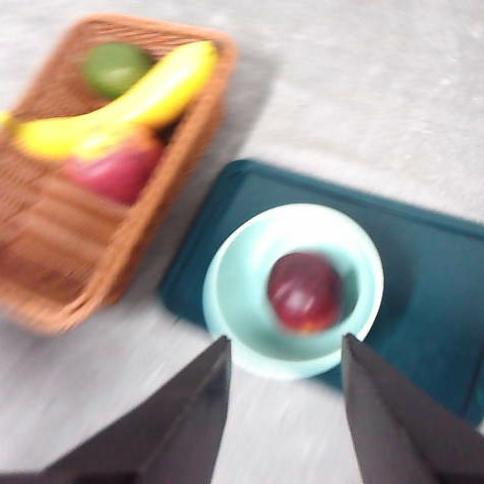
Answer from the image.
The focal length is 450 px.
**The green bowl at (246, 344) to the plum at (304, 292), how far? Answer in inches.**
Roughly 2.1 in in a straight line.

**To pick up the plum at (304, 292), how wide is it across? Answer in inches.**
Approximately 2.0 in.

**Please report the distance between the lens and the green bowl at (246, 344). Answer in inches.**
The green bowl at (246, 344) sits about 12.3 in away.

